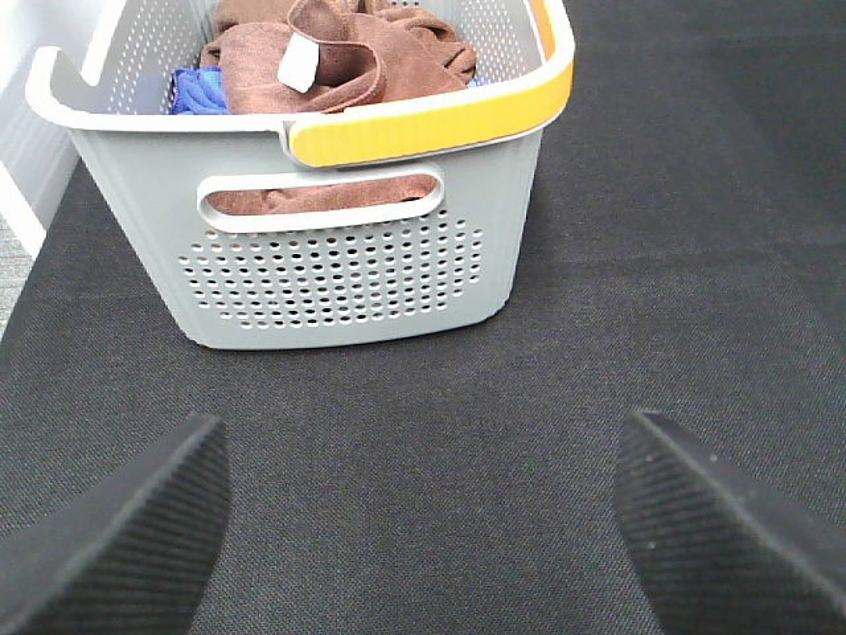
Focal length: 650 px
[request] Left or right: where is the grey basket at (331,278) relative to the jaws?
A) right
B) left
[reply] B)
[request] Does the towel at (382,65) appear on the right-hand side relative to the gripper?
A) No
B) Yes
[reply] A)
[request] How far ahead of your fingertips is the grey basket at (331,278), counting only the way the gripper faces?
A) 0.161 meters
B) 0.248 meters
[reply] B)
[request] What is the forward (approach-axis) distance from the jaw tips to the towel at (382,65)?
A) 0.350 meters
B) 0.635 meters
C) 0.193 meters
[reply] A)
